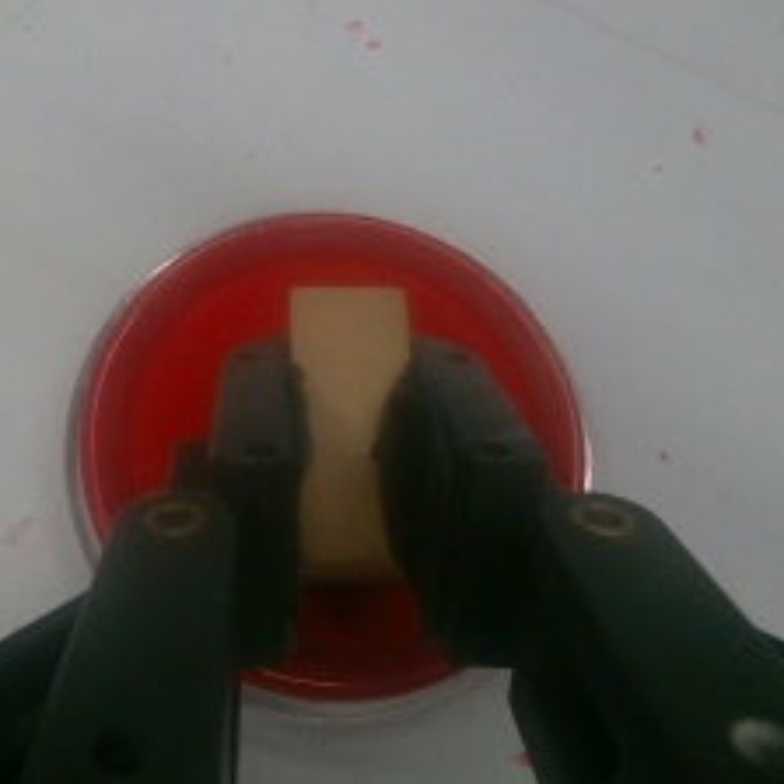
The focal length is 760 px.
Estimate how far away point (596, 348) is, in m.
0.138
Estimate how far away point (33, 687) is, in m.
0.065
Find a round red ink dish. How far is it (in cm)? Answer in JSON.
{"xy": [362, 670], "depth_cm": 10.1}
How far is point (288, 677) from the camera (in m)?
0.100
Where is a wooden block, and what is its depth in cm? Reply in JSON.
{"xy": [348, 320], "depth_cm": 9.7}
